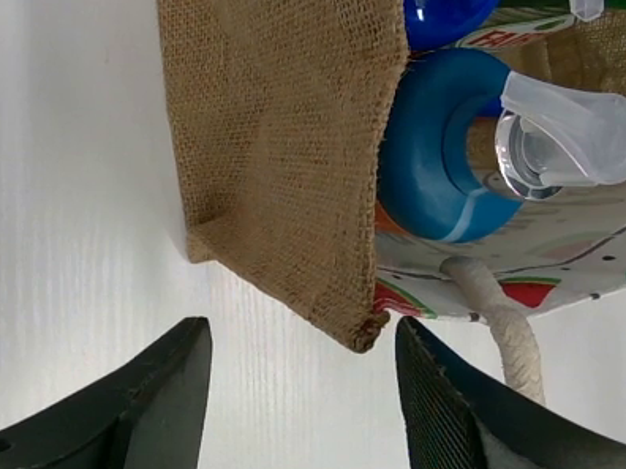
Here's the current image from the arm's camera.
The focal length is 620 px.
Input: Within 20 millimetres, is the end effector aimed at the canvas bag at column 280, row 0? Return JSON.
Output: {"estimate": false}
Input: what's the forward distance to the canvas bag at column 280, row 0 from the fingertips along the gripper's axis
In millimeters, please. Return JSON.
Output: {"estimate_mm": 96}
